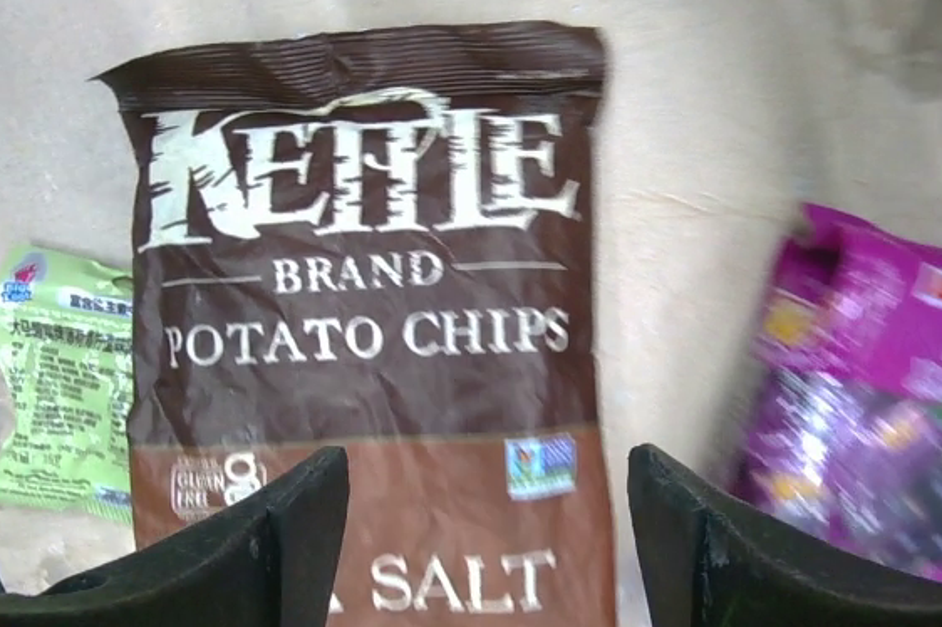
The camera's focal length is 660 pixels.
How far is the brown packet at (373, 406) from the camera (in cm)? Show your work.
Actual span ≈ 15.5 cm
Endpoints: (131, 414), (595, 400)
Span in pixels = √((595 − 131)² + (414 − 400)²) = 464 px
Depth = focal length × actual span / span in pixels = 660 × 15.5 / 464 = 22.0 cm
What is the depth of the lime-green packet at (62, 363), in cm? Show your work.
Actual span ≈ 9.8 cm
Endpoints: (55, 508), (68, 256)
Span in pixels = √((68 − 55)² + (508 − 256)²) = 252 px
Depth = focal length × actual span / span in pixels = 660 × 9.8 / 252 = 25.7 cm
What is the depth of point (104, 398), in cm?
24.3
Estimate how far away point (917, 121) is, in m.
0.244
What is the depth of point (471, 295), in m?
0.214
